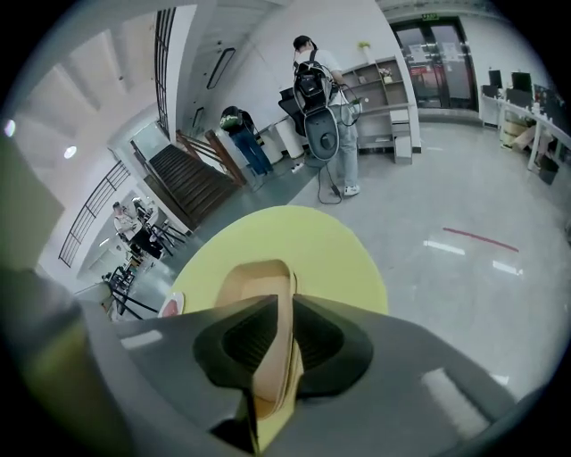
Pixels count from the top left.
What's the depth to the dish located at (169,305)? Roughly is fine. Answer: 0.3 m
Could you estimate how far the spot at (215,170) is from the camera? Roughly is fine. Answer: 2.9 m
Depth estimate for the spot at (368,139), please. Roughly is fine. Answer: 1.6 m
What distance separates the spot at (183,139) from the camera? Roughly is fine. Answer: 2.9 m
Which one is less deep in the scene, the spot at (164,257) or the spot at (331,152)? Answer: the spot at (331,152)
